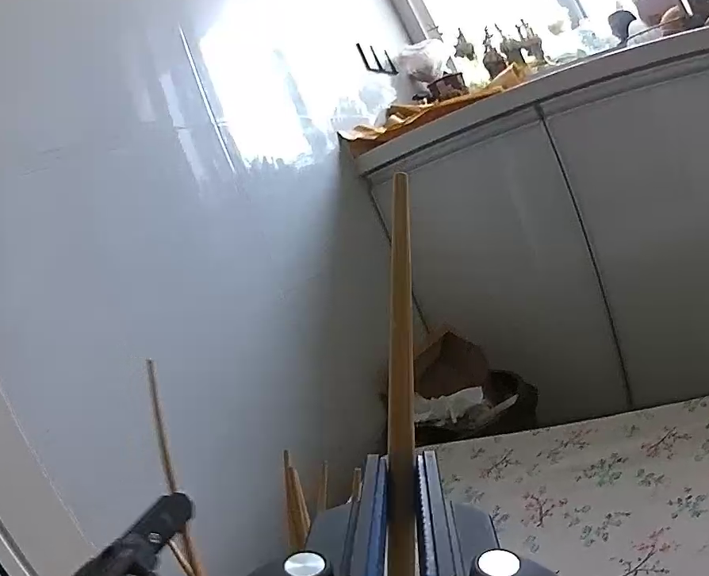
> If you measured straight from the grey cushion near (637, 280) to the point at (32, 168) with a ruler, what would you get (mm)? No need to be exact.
not in frame
